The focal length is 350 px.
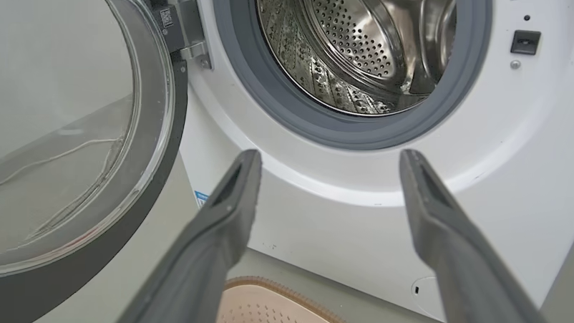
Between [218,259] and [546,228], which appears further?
[546,228]

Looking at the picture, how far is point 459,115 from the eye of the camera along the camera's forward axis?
14.81 inches

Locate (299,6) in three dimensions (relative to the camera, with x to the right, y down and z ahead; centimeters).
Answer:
(2.8, -36.0, 80.2)

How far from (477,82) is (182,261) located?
1.190 ft

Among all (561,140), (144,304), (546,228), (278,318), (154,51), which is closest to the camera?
(144,304)

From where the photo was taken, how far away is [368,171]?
48.5cm

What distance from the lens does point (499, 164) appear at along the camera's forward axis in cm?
36.3

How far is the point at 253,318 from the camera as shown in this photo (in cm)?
56.0

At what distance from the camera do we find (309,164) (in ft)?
1.763

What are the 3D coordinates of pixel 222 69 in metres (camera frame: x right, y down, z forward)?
(-0.095, -0.137, 0.530)

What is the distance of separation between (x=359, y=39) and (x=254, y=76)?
1.204 ft

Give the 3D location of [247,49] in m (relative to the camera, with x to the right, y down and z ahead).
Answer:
(-0.057, -0.161, 0.506)

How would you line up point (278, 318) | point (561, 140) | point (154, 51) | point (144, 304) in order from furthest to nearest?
point (278, 318) → point (154, 51) → point (561, 140) → point (144, 304)

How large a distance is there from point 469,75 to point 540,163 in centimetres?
11.6

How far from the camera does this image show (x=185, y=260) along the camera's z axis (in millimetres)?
79

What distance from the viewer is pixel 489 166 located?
37.3 centimetres

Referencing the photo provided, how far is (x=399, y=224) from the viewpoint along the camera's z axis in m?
0.486

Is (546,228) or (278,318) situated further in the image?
(278,318)

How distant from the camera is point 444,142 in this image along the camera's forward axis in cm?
40.1

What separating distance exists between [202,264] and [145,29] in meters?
0.437

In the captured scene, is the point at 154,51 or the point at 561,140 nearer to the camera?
the point at 561,140

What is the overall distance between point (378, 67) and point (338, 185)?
382mm

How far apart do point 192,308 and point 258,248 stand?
665mm
